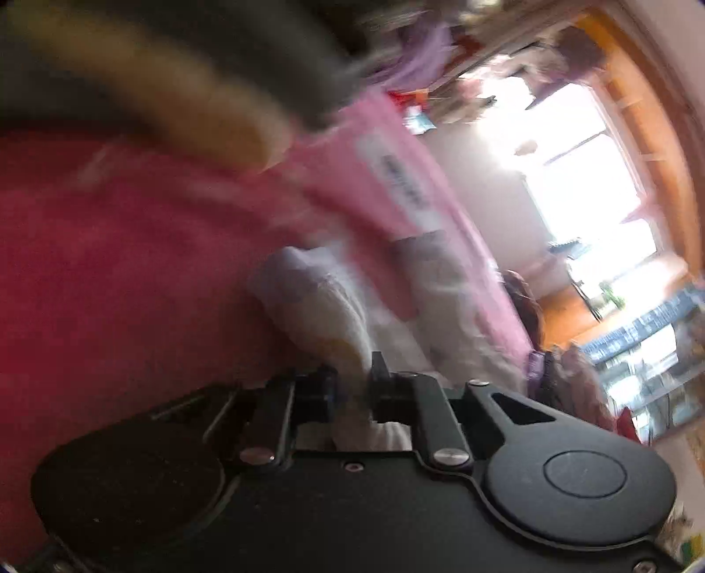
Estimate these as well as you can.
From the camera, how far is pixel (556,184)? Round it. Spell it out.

One hundred eight inches.

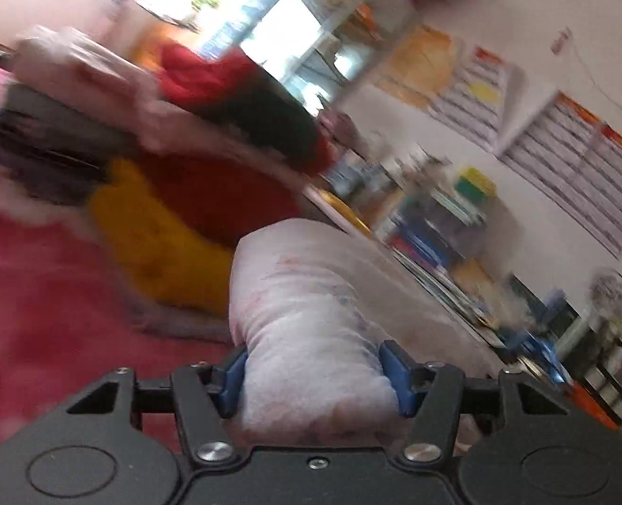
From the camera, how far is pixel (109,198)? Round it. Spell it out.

Twelve inches.

